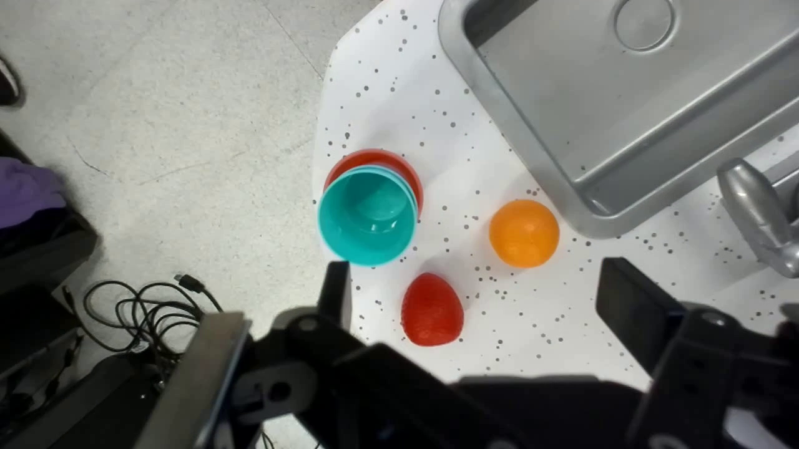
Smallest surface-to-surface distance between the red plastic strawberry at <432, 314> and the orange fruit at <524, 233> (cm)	4.1
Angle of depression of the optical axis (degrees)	73
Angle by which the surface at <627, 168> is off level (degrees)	79
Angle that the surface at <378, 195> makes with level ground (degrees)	12
